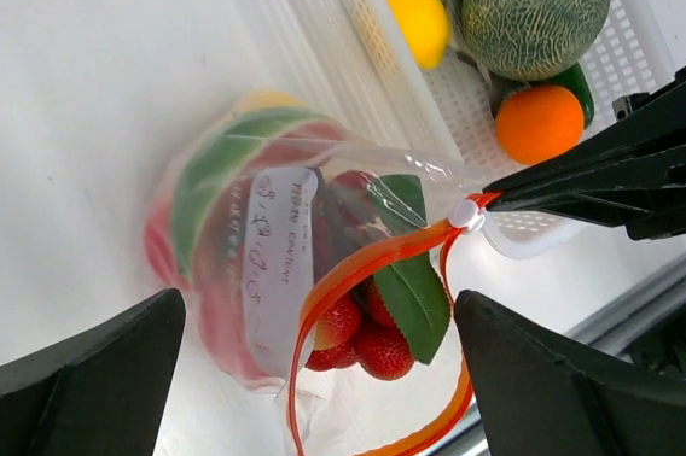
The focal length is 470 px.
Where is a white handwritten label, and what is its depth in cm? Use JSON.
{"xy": [277, 272], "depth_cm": 23.9}
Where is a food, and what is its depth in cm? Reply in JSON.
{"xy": [535, 10], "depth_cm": 36.5}
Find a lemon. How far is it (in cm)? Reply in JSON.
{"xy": [419, 12], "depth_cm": 40.1}
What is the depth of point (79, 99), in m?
0.380
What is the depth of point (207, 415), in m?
0.390
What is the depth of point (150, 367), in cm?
12.0
